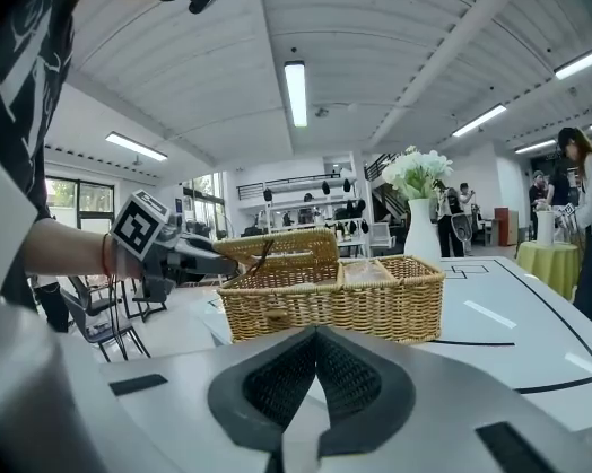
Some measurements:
Need depth of the spot at pixel (x=290, y=137) from the camera. Measure in m. Digits only. 3.26
How far is the spot at pixel (x=176, y=122) from me, looking through this camera? Measure in m. Digits only. 2.19
How far is the box at (x=340, y=298) away from the spot at pixel (x=205, y=142)? Measure in m. Digits only. 3.90
Give me the range from the camera to the box at (x=340, y=298). Measure in m. Digits only. 0.18
